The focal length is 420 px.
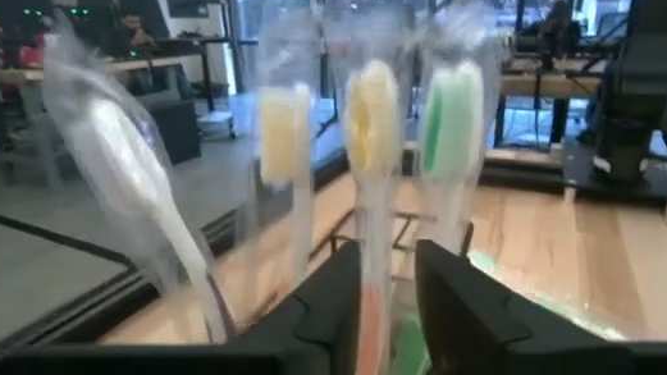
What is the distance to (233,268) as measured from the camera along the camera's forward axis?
393mm

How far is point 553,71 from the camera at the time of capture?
163.1 centimetres

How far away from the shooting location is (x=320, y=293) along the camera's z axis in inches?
2.94

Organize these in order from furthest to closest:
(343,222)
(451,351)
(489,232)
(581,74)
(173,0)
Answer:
(173,0) > (581,74) > (343,222) > (489,232) > (451,351)

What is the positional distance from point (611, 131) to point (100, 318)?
547 mm

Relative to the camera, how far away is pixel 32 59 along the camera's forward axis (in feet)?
9.512

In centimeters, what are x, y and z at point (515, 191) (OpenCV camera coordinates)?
(23.8, 0.5, 53.0)

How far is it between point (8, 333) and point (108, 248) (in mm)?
630

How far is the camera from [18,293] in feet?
6.195

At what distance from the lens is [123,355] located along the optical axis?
0.118 ft

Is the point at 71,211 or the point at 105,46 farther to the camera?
the point at 105,46

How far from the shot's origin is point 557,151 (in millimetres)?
623

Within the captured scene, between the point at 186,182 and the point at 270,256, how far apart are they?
290.5 cm

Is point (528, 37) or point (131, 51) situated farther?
point (131, 51)

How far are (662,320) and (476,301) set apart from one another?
1.042ft

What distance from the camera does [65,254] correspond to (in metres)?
2.203

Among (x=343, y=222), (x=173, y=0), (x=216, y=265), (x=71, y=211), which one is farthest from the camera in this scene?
(x=173, y=0)

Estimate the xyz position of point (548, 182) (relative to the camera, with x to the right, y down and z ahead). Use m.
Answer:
(0.277, -0.007, 0.518)

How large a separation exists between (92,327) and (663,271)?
465mm

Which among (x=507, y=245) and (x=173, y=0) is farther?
(x=173, y=0)

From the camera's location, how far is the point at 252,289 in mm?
358

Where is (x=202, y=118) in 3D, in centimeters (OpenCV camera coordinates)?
(-132.8, -70.8, 429.0)

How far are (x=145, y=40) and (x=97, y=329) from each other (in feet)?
12.719
